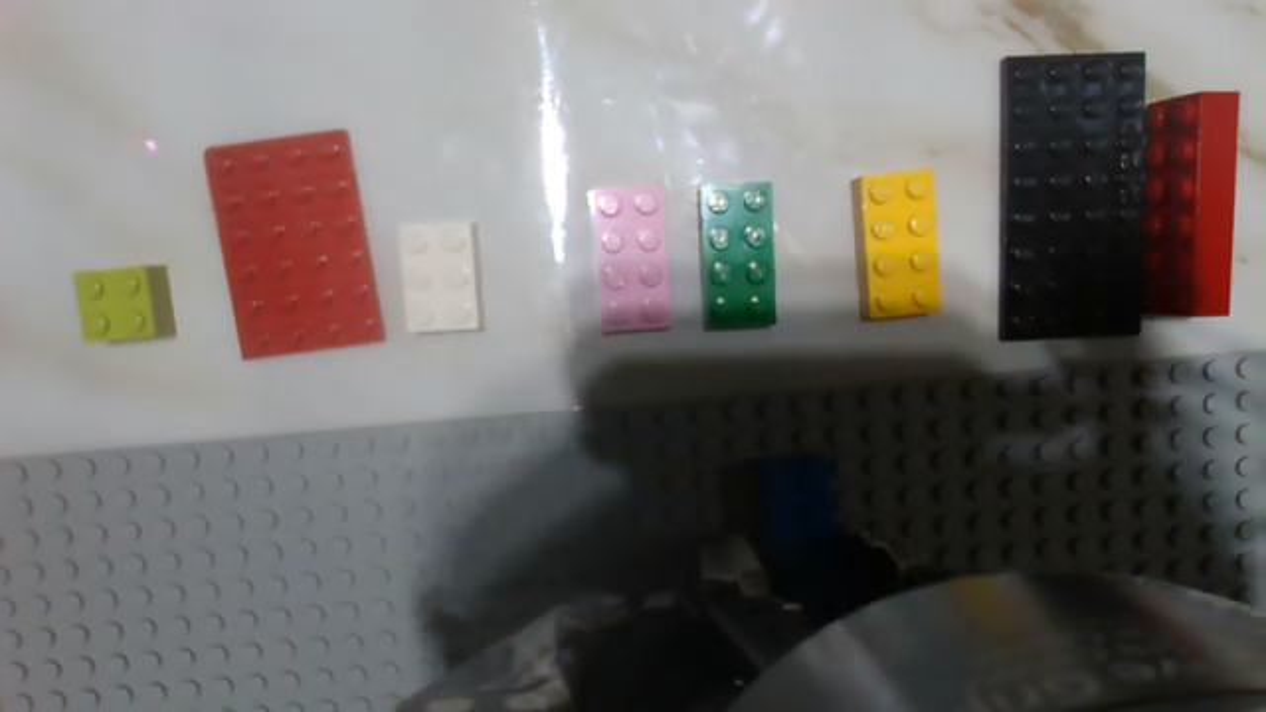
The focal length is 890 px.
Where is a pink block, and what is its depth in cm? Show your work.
Pixel: (626, 208)
Opposite edges: (625, 188), (635, 330)
Apparent size = √((635 − 625)² + (330 − 188)²) = 142 px
Real size ≈ 3.1 cm
Distance = focal length × real size ÷ apparent size = 890 × 3.1 ÷ 142 = 19.4 cm
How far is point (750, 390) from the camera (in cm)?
20.9
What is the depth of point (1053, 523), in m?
0.212
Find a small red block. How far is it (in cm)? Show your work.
Pixel: (283, 178)
Opposite edges: (274, 138), (312, 348)
Apparent size = √((312 − 274)² + (348 − 138)²) = 213 px
Real size ≈ 4.7 cm
Distance = focal length × real size ÷ apparent size = 890 × 4.7 ÷ 213 = 19.6 cm
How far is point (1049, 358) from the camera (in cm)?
21.0
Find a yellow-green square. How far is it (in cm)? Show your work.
Pixel: (125, 295)
Opposite edges: (122, 270), (128, 339)
Apparent size = √((128 − 122)² + (339 − 270)²) = 69 px
Real size ≈ 1.5 cm
Distance = focal length × real size ÷ apparent size = 890 × 1.5 ÷ 69 = 19.3 cm
